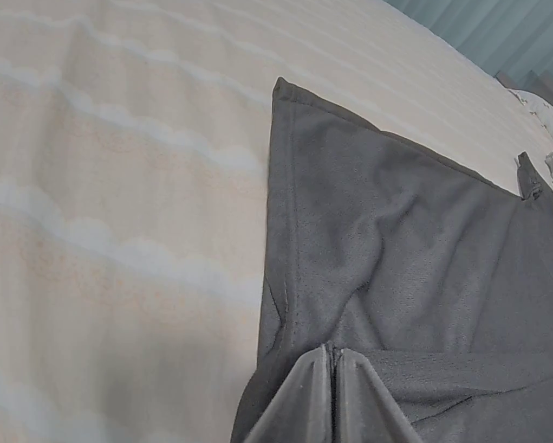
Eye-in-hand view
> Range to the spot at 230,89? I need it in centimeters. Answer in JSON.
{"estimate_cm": 21.2}
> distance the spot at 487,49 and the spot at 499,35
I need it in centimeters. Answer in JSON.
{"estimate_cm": 11.2}
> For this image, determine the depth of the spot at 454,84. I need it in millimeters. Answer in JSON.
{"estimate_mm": 526}
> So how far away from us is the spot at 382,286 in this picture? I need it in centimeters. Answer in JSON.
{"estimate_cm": 15.3}
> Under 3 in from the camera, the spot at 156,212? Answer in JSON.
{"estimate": false}
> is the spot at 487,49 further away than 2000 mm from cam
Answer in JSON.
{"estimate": false}
